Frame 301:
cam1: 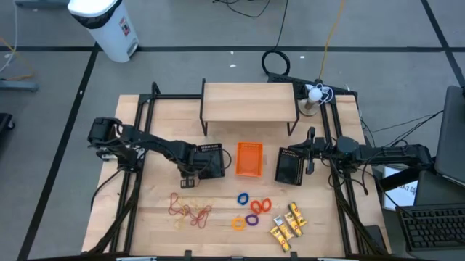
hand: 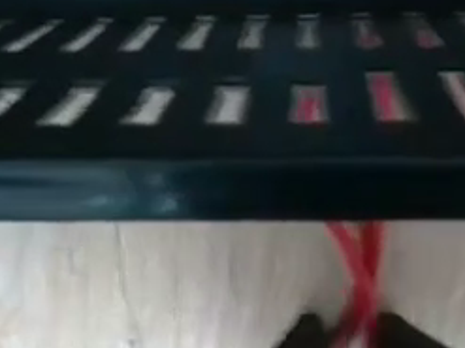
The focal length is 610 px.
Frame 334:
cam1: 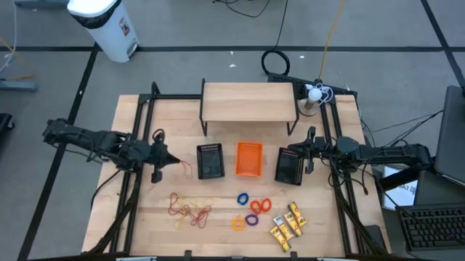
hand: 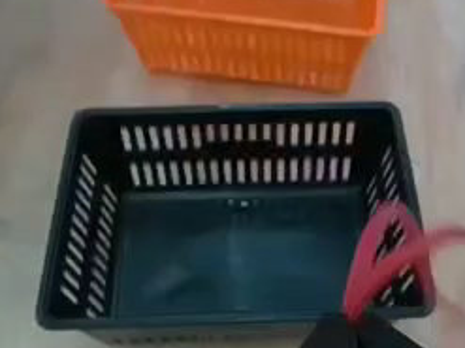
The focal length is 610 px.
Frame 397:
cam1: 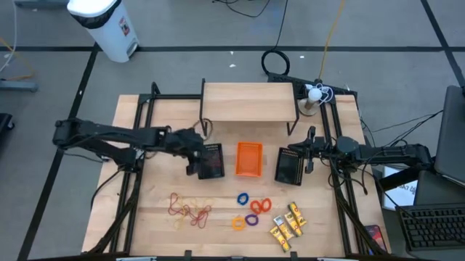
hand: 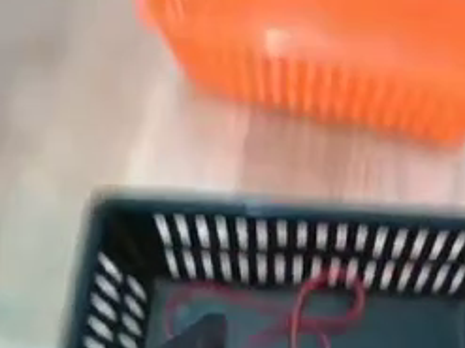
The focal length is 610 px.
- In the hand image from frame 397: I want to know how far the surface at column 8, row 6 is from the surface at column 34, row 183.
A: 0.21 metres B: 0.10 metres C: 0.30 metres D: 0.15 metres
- B: 0.10 metres
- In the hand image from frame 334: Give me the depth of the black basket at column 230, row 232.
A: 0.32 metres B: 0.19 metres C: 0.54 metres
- A: 0.32 metres
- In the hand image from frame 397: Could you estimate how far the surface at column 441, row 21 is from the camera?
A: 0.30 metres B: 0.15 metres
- A: 0.30 metres
